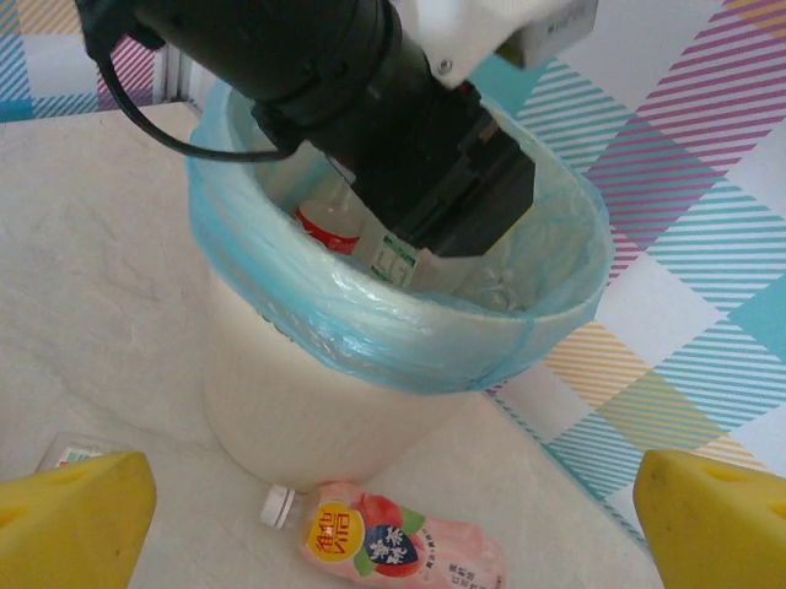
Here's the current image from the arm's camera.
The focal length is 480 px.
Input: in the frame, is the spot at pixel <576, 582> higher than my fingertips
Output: no
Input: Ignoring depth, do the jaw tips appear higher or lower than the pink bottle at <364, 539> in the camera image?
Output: higher
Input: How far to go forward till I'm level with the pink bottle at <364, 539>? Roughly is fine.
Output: 0.18 meters
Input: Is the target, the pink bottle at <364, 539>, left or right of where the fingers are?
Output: left
